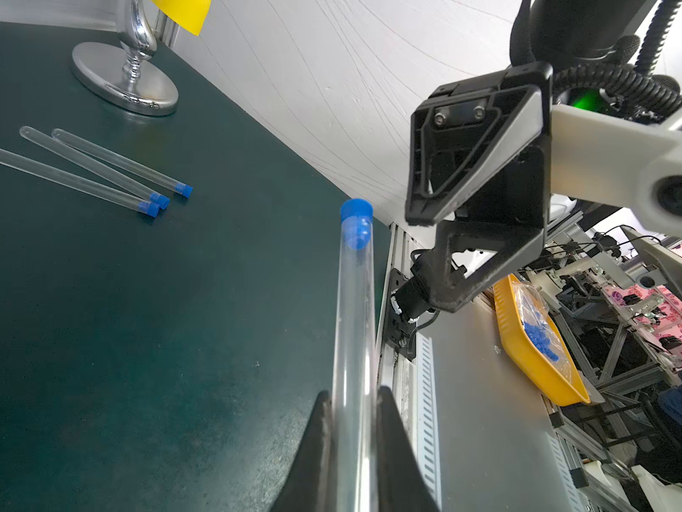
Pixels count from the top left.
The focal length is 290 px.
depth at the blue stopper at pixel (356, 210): 6.0 inches
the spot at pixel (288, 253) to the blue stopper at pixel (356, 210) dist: 13.8 inches
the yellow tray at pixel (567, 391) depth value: 26.6 inches
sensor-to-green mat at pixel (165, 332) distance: 12.0 inches
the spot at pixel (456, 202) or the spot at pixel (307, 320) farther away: The spot at pixel (307, 320)
